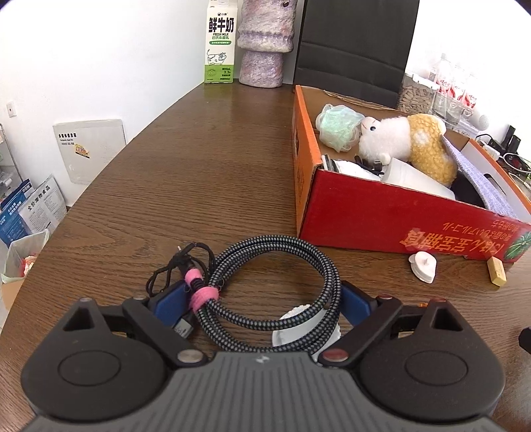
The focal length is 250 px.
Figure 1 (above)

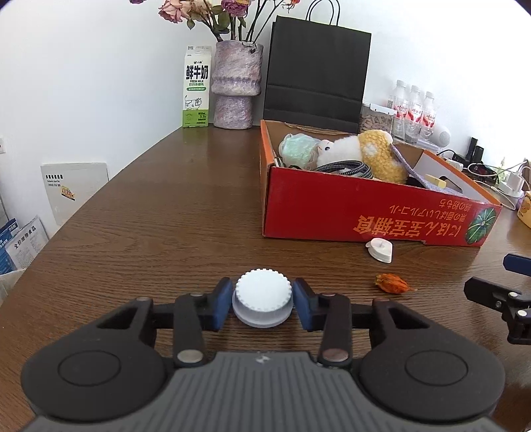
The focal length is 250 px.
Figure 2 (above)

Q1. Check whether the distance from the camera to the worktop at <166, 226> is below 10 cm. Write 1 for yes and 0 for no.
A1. 0

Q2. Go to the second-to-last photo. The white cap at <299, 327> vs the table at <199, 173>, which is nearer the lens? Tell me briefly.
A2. It's the white cap.

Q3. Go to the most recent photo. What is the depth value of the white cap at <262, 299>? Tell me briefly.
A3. That's 14.1 cm.

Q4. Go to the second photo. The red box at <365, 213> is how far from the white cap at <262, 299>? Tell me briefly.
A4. That's roughly 13.2 cm.

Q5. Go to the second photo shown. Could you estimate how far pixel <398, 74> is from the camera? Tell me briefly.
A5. I'd say 59.7 cm.

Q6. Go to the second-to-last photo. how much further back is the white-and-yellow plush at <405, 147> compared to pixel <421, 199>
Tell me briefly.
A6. About 10.4 cm.

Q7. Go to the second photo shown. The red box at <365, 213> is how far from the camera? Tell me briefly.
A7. I'd estimate 21.6 cm.

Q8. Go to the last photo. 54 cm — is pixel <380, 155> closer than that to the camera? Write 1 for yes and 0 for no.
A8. 1

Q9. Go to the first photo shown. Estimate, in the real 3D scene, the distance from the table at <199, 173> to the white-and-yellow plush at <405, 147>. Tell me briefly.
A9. Approximately 24.0 cm.

